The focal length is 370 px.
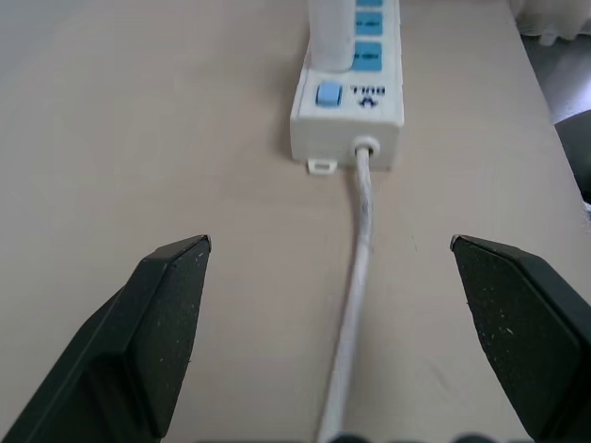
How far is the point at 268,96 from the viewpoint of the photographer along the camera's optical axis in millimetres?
248

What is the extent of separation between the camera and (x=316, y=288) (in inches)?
6.39

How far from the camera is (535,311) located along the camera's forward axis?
6.8 cm

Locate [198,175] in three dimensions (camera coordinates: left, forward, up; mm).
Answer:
(54, 207, 26)

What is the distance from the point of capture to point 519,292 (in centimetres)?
7.3

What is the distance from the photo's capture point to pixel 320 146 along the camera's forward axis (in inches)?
7.77

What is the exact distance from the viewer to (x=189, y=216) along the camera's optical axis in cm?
19.1

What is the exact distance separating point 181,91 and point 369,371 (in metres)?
0.211

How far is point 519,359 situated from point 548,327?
12mm

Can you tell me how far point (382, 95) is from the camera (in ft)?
0.636

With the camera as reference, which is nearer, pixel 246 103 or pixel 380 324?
pixel 380 324

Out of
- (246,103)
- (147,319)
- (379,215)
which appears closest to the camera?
(147,319)

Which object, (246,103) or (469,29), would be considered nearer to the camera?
(246,103)

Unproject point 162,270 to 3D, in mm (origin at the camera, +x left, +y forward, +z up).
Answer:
(26, 72, -10)

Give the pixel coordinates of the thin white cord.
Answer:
(359, 277)

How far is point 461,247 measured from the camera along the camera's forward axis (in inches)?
3.91

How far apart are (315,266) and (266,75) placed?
157 mm

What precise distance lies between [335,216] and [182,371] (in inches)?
4.88
